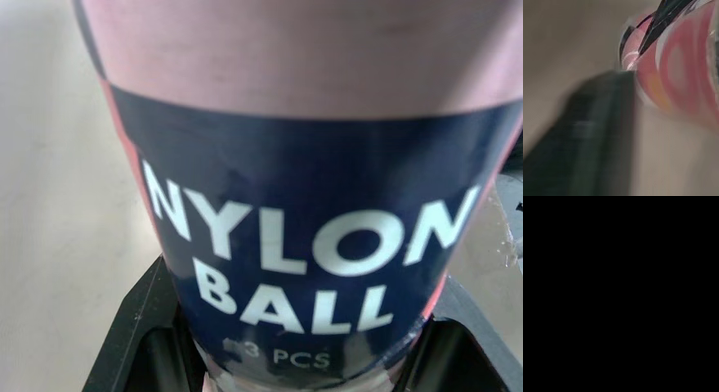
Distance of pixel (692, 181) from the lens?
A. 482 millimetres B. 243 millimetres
B

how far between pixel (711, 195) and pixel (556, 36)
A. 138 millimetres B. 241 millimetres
A

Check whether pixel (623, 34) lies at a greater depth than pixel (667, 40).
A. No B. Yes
B

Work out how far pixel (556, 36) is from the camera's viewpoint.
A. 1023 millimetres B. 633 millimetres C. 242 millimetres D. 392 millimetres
C

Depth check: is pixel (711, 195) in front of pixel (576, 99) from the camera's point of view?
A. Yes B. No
B

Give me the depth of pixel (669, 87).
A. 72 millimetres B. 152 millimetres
B

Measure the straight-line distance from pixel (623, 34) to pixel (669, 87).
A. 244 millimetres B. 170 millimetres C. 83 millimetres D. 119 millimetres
D

